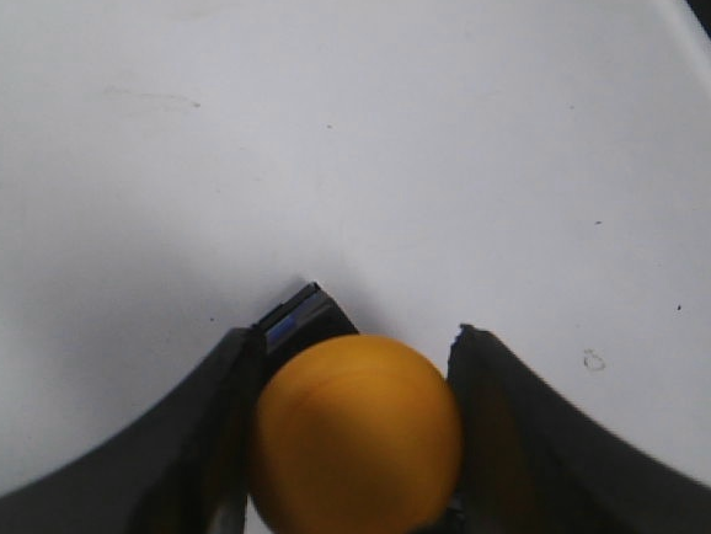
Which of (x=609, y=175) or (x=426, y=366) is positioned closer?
(x=426, y=366)

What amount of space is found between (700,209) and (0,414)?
23.2 centimetres

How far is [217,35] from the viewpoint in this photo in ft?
0.560

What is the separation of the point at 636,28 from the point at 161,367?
0.642 feet

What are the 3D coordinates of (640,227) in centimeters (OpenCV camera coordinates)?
(10.0, -1.4, 21.3)

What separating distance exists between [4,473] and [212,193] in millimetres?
87

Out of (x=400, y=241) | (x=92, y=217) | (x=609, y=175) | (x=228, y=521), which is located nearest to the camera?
(x=228, y=521)

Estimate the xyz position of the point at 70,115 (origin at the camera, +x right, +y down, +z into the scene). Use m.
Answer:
(-0.076, -0.040, 0.160)

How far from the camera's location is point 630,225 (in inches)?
8.33

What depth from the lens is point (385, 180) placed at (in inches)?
7.29

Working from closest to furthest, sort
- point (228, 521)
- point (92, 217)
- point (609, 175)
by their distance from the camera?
1. point (228, 521)
2. point (92, 217)
3. point (609, 175)

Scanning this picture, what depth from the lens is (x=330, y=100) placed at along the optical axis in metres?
0.180

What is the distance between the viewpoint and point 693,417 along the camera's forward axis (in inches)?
8.60

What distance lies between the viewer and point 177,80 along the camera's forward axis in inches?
6.59

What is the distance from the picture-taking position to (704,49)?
222 millimetres

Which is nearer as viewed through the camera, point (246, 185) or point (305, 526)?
point (305, 526)

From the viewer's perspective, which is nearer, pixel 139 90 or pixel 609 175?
pixel 139 90

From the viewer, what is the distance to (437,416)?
10.7 cm

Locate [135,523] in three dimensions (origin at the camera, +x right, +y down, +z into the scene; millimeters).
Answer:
(-22, 26, 63)

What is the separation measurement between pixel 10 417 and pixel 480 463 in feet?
0.392

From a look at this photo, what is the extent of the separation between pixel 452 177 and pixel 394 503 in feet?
0.377

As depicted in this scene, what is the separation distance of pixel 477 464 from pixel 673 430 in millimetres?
144

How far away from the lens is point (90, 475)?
0.074 metres
